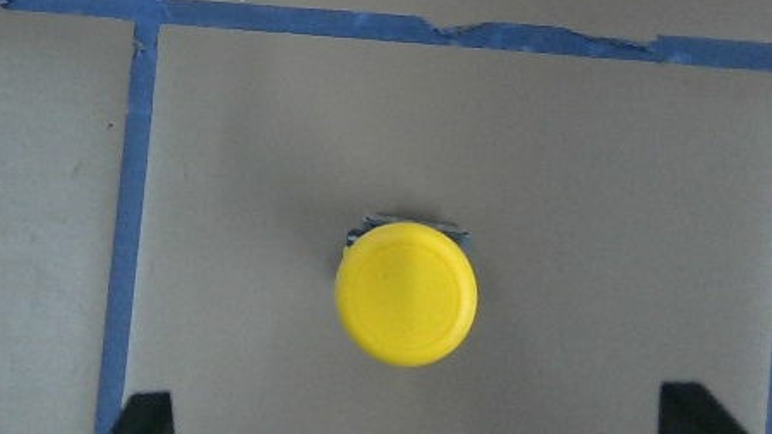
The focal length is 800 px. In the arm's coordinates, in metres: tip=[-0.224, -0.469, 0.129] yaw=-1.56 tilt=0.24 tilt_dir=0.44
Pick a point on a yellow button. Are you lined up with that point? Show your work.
Yellow button: pixel (407, 289)
Going straight down, the gripper lands at: (420, 333)
Error right in the image: about -0.004 m
Error up in the image: about 0.013 m
Image right, in the arm's axes = (cos(yaw), sin(yaw)) = (cos(-1.56), sin(-1.56)) = (0.011, -1.000)
Image up, in the arm's axes = (-sin(yaw), cos(yaw)) = (1.000, 0.011)
Move = error right * image right + error up * image up = -0.004 * (0.011, -1.000) + 0.013 * (1.000, 0.011) = (0.013, 0.004) m
New position = tip + move = (-0.224, -0.469) + (0.013, 0.004) = (-0.211, -0.465) m
Length of the move = sqrt(0.013^2 + 0.004^2) = 0.014 m
Lined up (within 0.02 m)? 0.014 < 0.02, so yes
